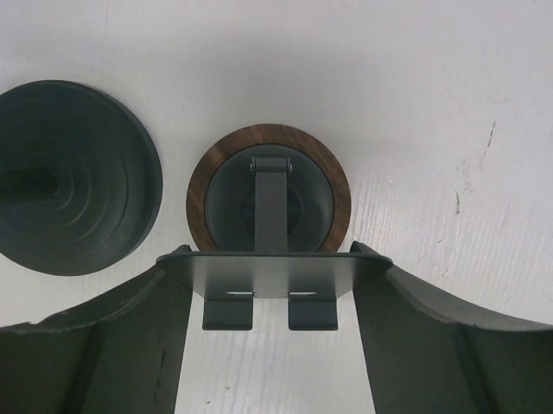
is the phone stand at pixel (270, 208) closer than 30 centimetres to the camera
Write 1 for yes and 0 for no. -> 1
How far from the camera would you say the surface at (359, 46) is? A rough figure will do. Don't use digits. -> Nineteen centimetres
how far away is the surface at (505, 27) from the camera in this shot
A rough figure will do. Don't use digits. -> Eighteen centimetres
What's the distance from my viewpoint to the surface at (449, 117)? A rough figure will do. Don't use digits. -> Nineteen centimetres
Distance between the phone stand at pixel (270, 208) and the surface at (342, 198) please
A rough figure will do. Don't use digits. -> Five centimetres
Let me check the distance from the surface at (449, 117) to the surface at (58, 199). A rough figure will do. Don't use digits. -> Twenty-three centimetres
